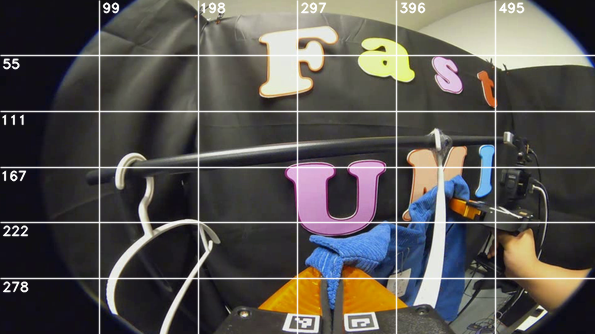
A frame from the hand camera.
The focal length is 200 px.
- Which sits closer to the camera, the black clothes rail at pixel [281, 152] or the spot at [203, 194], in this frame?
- the black clothes rail at pixel [281, 152]
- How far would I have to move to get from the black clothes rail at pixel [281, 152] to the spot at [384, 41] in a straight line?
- 30.2 inches
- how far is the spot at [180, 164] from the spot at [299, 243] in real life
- 21.8 inches
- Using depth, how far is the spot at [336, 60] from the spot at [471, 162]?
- 28.6 inches
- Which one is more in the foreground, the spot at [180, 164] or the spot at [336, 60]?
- the spot at [180, 164]
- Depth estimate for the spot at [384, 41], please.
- 22.4 inches
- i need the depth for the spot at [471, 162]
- 23.3 inches
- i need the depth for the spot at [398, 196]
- 24.1 inches
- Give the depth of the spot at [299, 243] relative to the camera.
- 23.8 inches
